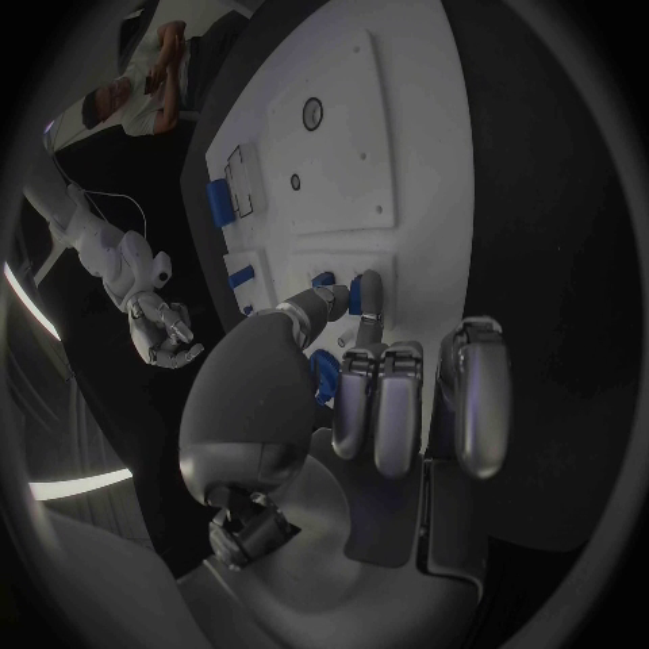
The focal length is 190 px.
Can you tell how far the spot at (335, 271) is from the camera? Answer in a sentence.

The camera is separated from the spot at (335, 271) by 16.2cm.

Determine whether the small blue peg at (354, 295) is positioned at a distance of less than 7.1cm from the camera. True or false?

False

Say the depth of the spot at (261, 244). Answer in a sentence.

The distance between the lens and the spot at (261, 244) is 24.1cm.

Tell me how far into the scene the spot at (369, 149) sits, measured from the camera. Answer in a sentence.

By my estimate, the spot at (369, 149) is 9.7cm from the camera.

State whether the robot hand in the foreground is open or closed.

The hand is partly closed, with its thumb and one finger nearly pinched together.

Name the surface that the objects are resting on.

a white tabletop

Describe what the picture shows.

A grey robot hand reaches over a white table holding white boards and blue parts, with another robot hand off to the side and a person in the background.

